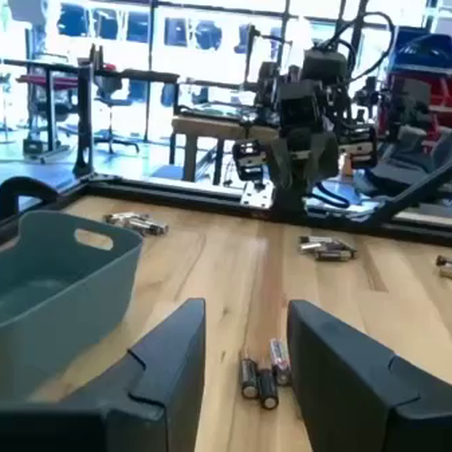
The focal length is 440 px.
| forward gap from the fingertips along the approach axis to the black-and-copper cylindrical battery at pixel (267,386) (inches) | 6.3 |
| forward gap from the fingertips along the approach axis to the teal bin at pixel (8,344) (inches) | 4.6 |
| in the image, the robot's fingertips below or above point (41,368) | above |
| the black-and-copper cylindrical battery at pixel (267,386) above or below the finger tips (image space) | below |
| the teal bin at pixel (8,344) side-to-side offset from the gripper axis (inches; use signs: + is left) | 5.0 |
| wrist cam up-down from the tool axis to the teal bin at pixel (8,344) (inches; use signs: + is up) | -3.2 |
